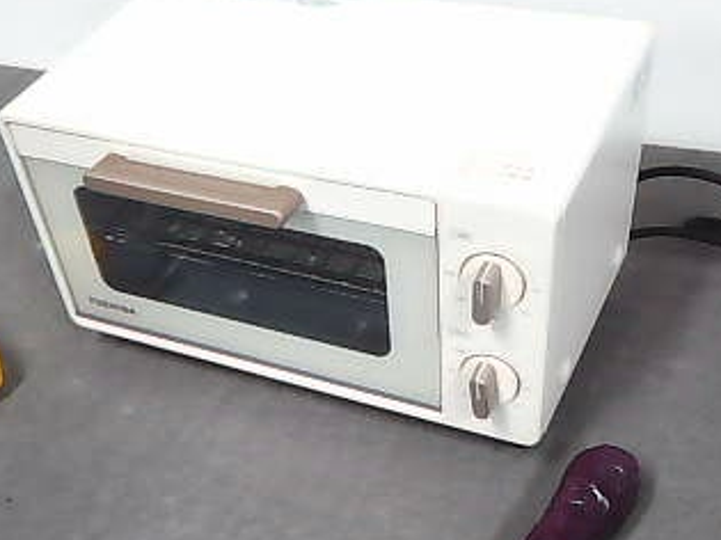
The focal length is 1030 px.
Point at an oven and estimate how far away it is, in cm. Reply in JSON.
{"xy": [344, 195], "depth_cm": 56.6}
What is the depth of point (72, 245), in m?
0.712
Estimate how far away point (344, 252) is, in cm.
60.2
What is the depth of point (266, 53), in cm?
65.8
